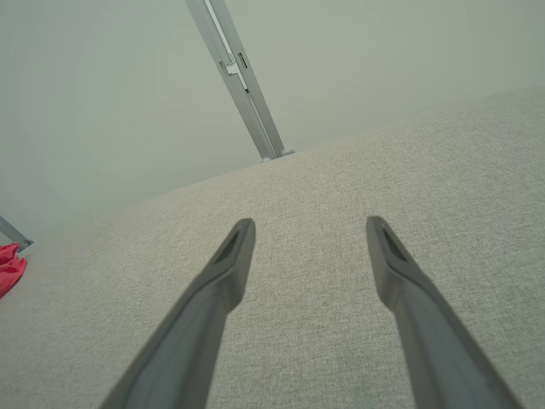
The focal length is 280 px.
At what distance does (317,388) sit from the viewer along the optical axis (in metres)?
0.170

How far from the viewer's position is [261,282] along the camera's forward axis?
24.7 centimetres

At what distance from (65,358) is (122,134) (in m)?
0.668

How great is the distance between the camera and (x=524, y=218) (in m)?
0.194

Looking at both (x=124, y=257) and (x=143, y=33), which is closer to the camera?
(x=124, y=257)

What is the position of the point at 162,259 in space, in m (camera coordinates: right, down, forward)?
(-0.125, 0.063, 0.335)

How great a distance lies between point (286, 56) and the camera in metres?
0.656

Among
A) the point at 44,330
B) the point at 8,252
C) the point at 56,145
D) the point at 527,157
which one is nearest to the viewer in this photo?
the point at 527,157

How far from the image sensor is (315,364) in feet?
0.590

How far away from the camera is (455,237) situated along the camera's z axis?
0.205 metres

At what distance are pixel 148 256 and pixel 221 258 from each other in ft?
0.987

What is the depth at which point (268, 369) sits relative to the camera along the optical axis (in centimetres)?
19.0

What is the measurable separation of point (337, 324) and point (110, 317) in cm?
23.4

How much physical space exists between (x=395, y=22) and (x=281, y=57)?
0.265m

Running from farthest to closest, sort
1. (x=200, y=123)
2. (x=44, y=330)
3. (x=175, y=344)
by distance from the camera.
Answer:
1. (x=200, y=123)
2. (x=44, y=330)
3. (x=175, y=344)

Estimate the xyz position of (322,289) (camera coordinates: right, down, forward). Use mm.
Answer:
(40, 67, 218)

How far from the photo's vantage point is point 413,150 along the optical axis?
32.0 cm

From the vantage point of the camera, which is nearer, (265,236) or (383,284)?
(383,284)

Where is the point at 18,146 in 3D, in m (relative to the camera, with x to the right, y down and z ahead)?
(-0.745, -0.170, 0.867)

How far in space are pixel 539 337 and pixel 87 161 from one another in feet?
3.382

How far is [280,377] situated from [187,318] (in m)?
0.145

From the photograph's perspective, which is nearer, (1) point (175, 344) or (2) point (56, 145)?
(1) point (175, 344)

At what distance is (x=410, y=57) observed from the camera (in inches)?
24.31
